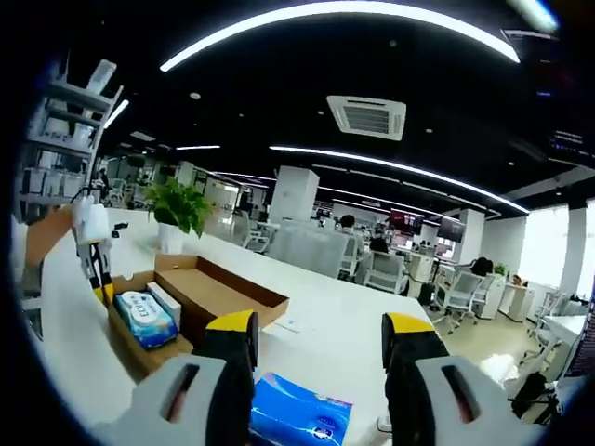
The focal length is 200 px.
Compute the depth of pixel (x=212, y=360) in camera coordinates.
5.3 cm from the camera.

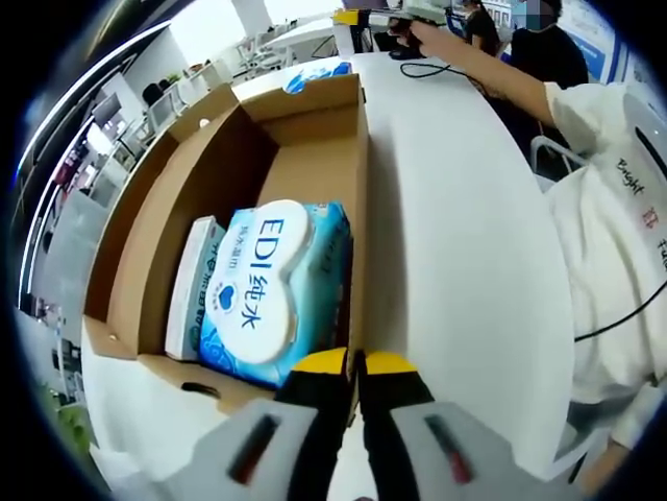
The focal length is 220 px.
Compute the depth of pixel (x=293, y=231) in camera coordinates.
13.6 cm from the camera.

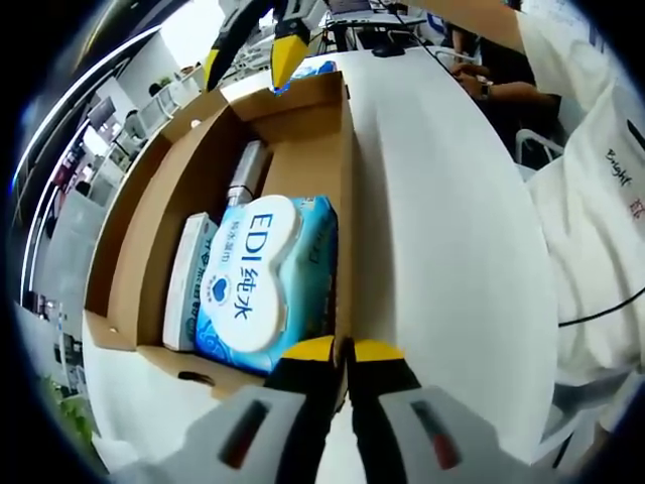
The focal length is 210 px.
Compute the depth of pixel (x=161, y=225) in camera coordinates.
13.3 cm from the camera.

